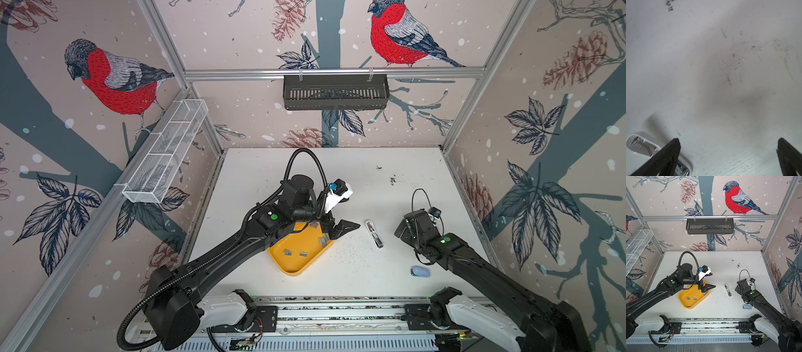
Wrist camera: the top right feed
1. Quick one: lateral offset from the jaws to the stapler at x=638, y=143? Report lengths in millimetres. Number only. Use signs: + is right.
-142
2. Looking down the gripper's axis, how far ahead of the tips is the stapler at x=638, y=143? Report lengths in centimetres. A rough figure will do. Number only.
4
